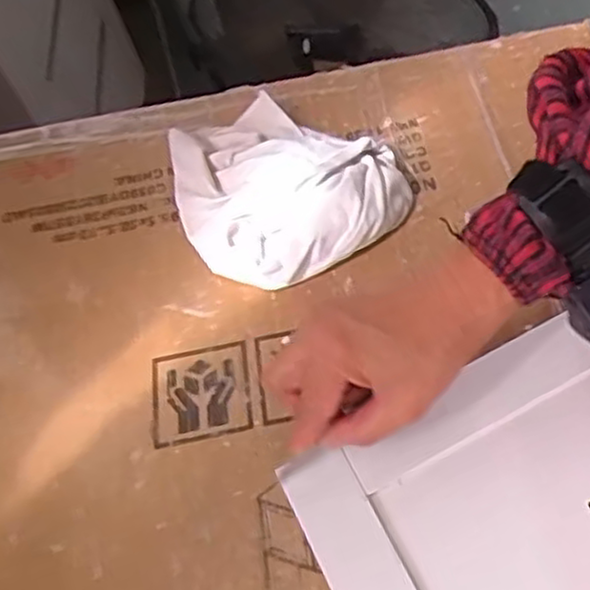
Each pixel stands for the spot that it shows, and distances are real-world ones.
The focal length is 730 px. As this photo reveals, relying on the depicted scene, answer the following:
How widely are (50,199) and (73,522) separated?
0.840 ft

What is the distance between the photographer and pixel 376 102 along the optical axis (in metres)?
0.594

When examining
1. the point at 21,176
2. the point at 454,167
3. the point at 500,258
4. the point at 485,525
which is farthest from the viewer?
the point at 21,176

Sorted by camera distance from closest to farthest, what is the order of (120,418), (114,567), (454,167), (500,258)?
(500,258), (114,567), (120,418), (454,167)

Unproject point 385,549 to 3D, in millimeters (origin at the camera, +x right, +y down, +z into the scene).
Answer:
(50, 138, 391)

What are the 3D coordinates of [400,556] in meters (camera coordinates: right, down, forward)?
(0.057, 0.141, 0.388)

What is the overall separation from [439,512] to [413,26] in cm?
103.4

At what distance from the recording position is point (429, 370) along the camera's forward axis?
1.178 ft

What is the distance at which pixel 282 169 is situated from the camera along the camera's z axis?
511 millimetres

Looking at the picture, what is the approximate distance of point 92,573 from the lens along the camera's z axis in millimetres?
428

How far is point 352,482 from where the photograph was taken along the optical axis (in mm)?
409

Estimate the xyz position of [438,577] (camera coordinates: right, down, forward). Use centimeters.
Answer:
(7.7, 15.0, 37.9)

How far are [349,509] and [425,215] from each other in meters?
0.224

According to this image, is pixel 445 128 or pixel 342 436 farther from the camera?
pixel 445 128

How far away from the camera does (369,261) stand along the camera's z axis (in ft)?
1.680

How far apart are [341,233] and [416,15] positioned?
33.79 inches

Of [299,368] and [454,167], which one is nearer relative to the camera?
[299,368]

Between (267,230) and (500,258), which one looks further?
(267,230)

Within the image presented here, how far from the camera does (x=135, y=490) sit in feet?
1.484

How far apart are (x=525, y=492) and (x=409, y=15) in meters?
1.007

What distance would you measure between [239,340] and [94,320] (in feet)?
0.343

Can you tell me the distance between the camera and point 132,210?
0.575 meters

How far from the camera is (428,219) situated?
524mm
